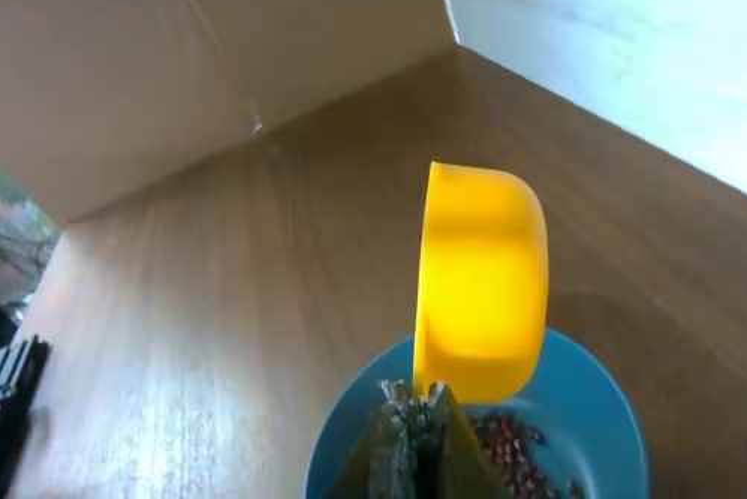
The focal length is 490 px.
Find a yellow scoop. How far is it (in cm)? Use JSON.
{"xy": [484, 271], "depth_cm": 10.8}
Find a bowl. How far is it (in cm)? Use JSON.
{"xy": [571, 402], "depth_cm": 27.5}
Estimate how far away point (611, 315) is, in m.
0.395
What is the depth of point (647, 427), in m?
0.321
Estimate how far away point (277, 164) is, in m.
0.796
